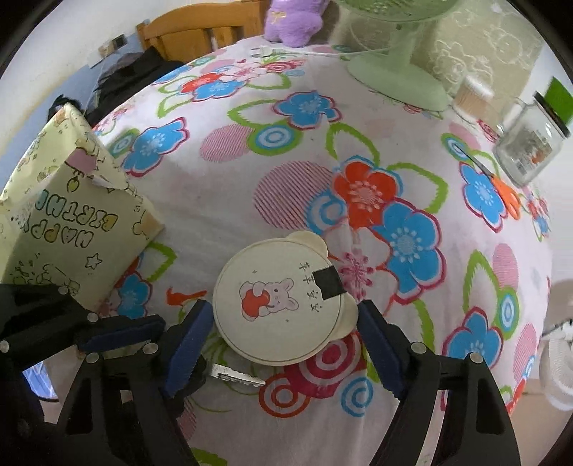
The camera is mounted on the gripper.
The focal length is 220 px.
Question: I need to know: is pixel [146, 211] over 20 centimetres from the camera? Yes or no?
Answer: no

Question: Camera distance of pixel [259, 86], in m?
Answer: It's roughly 0.229 metres from the lens.

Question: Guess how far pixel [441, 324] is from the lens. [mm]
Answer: It's 121 millimetres away.

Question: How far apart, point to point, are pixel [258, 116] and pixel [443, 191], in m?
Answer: I get 0.200 metres.

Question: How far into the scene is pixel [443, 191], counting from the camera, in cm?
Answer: 16.3 centimetres.

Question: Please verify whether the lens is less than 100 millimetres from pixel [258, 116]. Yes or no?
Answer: no

